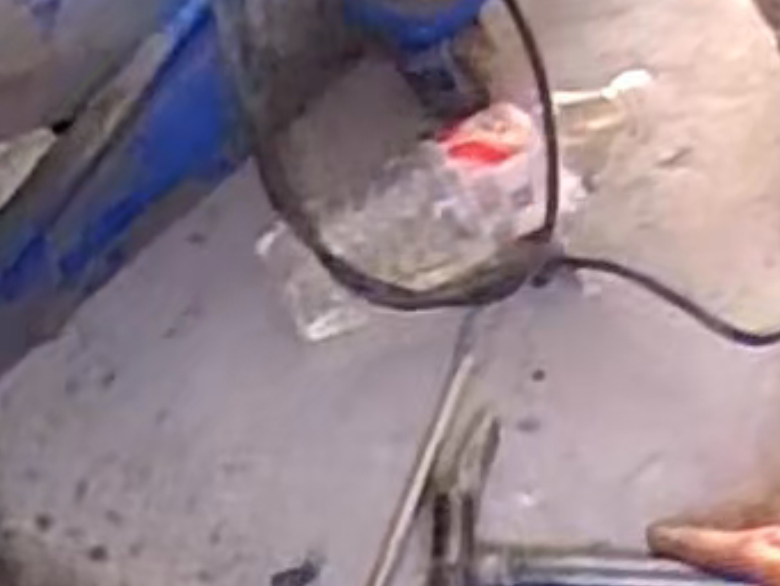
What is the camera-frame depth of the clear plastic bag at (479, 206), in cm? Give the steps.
Edges: (282, 296), (654, 90)
Real size across the line of sight ≈ 22.2 cm
Apparent size = √((654 - 282)² + (296 - 90)²) = 425 px
Focal length ≈ 1560 px
Depth = focal length · real size / apparent size = 1560 · 22.2 / 425 = 81.5 cm
